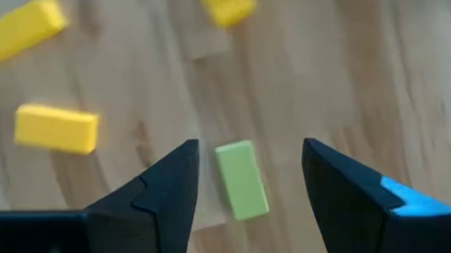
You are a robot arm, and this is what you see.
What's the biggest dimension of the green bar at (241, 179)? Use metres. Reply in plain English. Looks like 0.065 meters.
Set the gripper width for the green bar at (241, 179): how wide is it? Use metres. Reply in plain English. The green bar at (241, 179): about 0.031 meters.
